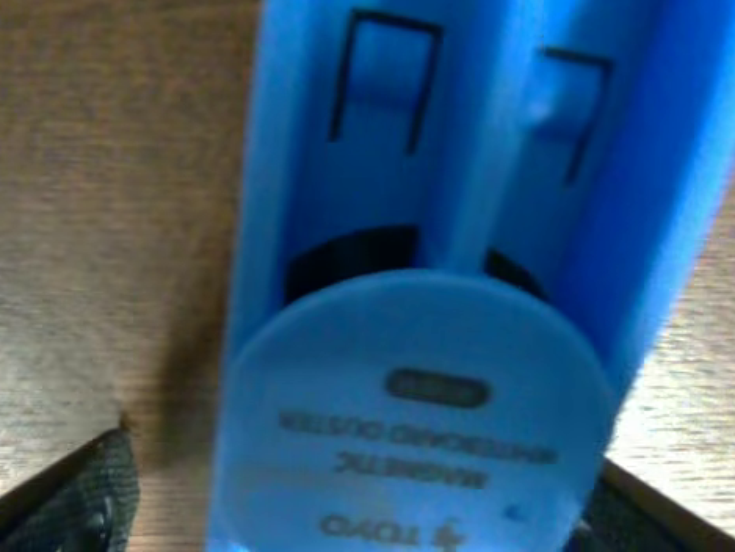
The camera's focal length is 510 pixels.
Q1. For the blue case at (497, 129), what's the left/right correction for the gripper?
A1. 0.018 m to the right.

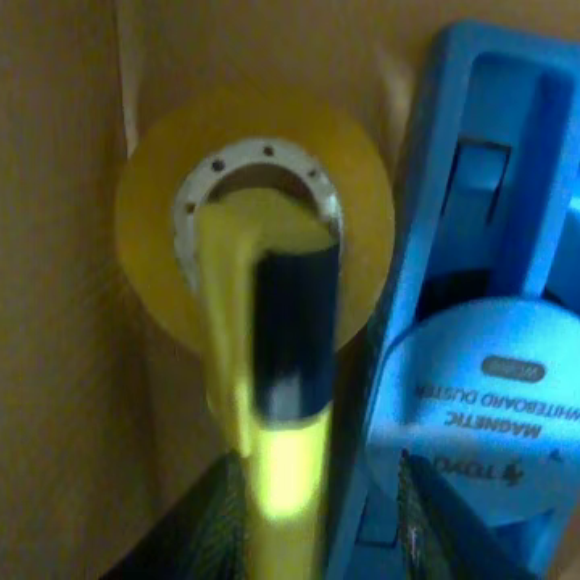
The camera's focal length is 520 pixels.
Q2. For the blue case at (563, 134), what's the left/right correction for the gripper?
A2. 0.042 m to the right.

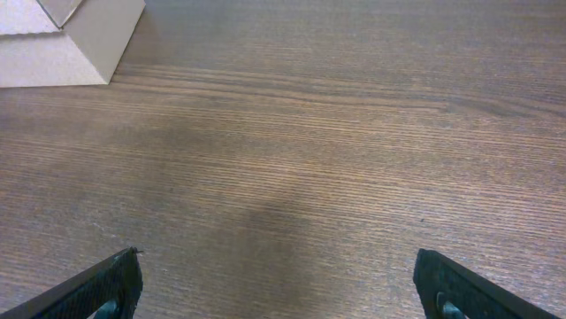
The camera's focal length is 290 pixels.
Q3. For the box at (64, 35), what's the left/right correction for the gripper?
A3. 0.177 m to the left.

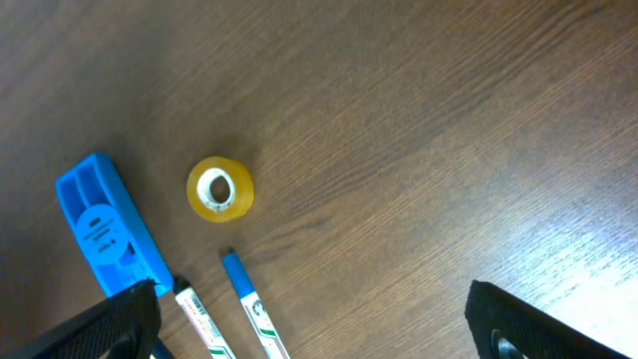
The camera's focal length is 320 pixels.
Q4. For the tape roll, what's the left/right correction for the gripper?
A4. 0.085 m to the left.

